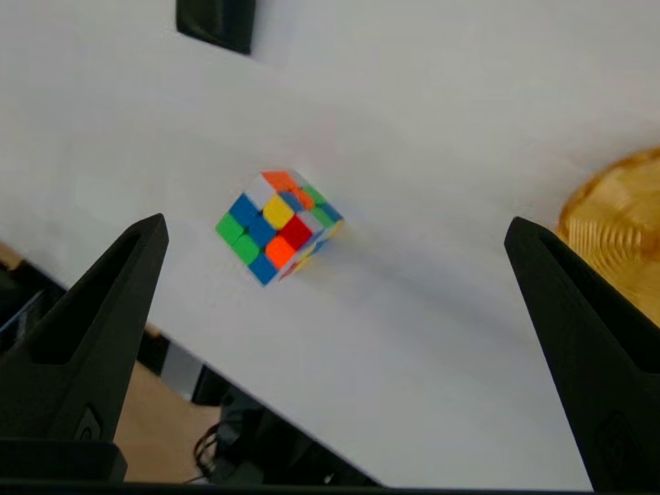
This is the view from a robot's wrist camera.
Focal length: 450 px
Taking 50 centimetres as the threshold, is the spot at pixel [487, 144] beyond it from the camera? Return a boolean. false
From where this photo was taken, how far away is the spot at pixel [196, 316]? approx. 42 centimetres
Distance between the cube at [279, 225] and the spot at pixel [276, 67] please approx. 15 centimetres
